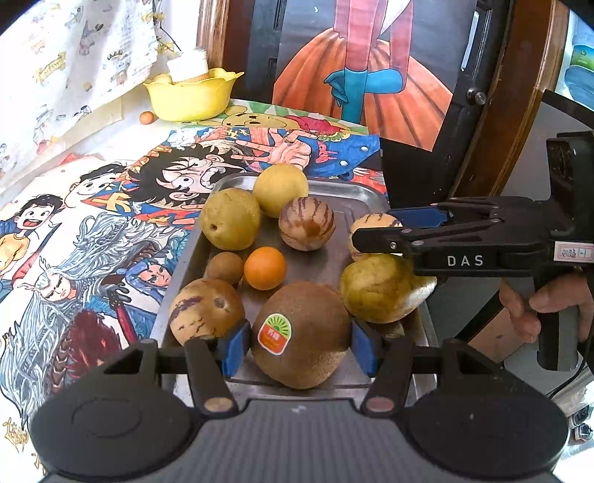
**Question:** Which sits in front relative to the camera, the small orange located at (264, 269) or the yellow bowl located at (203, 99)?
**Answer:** small orange

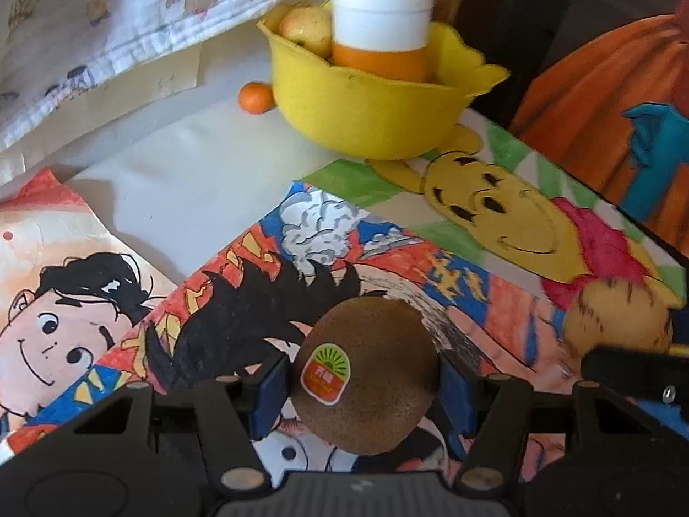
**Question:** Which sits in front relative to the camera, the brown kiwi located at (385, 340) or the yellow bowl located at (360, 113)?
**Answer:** brown kiwi

